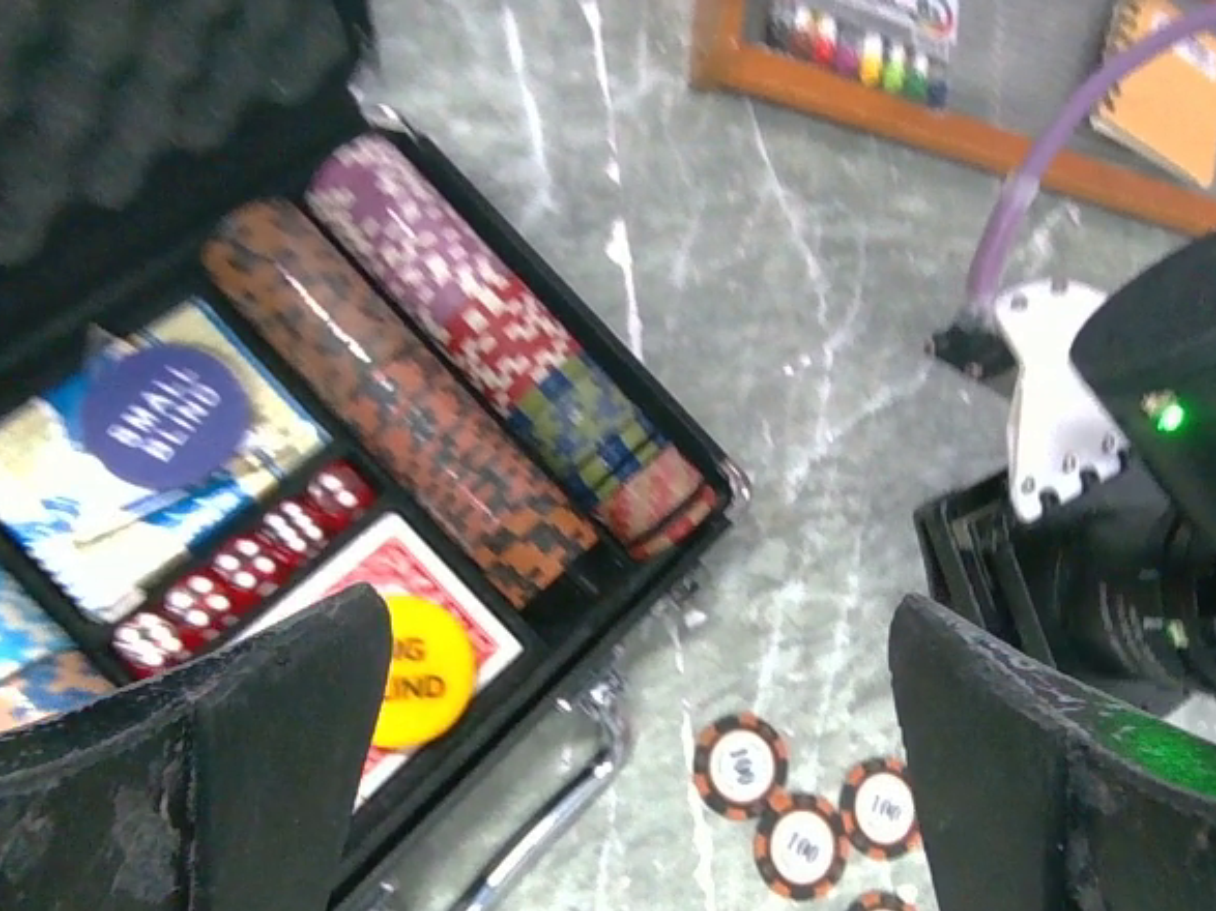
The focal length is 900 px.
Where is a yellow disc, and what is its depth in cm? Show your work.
Position in the image: (427, 694)
Edge pixels: (421, 743), (434, 603)
Apparent size = sqrt((434 - 421)^2 + (743 - 603)^2) = 141 px
Actual size ≈ 4.5 cm
Depth = focal length * actual size / apparent size = 900 * 4.5 / 141 = 28.7 cm
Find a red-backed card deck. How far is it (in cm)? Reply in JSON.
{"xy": [386, 560], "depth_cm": 30.3}
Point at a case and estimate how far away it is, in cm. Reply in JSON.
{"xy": [38, 135], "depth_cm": 25.6}
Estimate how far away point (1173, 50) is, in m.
0.496
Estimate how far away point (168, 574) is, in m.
0.281
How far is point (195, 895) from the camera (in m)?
0.089
